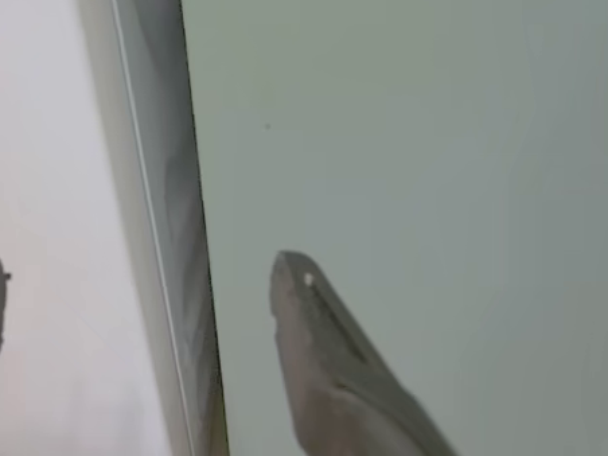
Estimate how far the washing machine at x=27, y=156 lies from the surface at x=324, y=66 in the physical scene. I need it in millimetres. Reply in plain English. 137 mm or so.
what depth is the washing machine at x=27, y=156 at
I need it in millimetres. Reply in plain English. I'd estimate 281 mm.
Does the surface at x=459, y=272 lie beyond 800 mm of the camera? no
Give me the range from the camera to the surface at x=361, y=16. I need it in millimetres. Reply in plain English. Depth: 259 mm.
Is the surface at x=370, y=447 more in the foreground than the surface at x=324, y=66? yes
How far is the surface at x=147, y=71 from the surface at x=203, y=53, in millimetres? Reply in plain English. About 37 mm.
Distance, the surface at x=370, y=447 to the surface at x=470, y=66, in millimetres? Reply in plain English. That's roughly 224 mm.
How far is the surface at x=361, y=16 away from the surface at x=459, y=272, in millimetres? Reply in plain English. Around 142 mm.
